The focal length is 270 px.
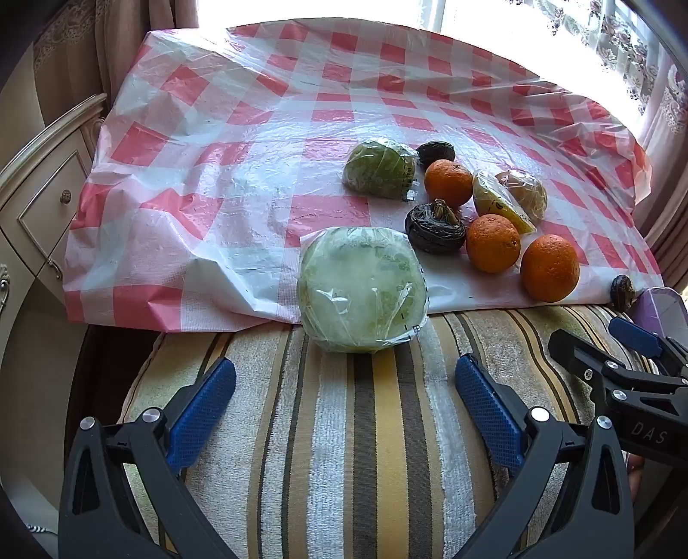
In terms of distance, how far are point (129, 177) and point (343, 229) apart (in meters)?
0.212

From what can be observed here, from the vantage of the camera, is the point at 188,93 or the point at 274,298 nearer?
the point at 274,298

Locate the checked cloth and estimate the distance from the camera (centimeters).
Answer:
(241, 128), 27.5 centimeters

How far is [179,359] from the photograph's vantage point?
114 mm

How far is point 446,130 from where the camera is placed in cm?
31.5

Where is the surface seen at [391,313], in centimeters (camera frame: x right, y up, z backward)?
(1.9, -1.2, -11.0)

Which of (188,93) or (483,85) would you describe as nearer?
(188,93)

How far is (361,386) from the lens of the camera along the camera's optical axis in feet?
0.345

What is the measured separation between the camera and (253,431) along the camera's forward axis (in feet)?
0.293

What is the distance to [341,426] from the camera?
0.301ft

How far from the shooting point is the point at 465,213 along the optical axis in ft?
0.658

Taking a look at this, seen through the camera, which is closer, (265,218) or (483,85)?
(265,218)

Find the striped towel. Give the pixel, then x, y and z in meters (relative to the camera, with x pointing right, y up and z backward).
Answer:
(366, 430), at (0.008, -0.055, -0.090)

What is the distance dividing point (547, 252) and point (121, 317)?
0.845 ft

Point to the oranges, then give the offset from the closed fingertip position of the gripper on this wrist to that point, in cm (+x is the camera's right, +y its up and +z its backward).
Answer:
(492, 242), offset (8.8, 6.0, -0.9)

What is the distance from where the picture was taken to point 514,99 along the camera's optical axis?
43.2 cm

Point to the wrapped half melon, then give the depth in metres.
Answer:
(363, 290), 0.112 metres

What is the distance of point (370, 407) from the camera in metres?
0.098

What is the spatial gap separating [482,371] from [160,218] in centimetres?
19.0

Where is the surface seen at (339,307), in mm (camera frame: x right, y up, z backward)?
(-2, -9, -107)

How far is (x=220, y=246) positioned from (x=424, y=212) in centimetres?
13.5
